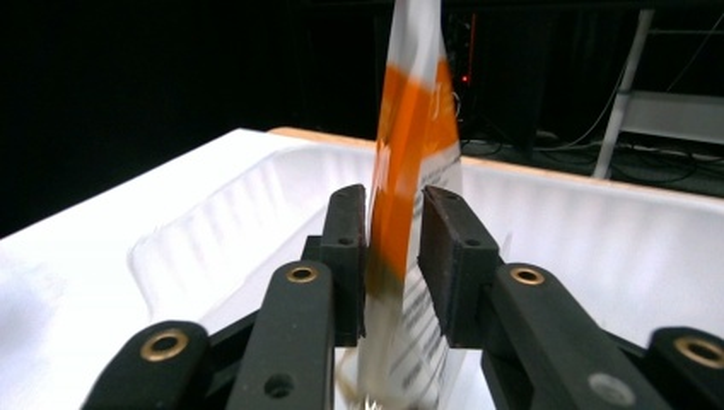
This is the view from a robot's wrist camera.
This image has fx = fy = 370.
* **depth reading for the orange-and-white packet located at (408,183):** 89 millimeters
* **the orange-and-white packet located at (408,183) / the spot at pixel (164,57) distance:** 1053 millimeters
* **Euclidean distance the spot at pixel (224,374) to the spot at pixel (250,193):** 164 millimeters
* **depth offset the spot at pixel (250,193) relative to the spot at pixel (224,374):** 154 millimeters
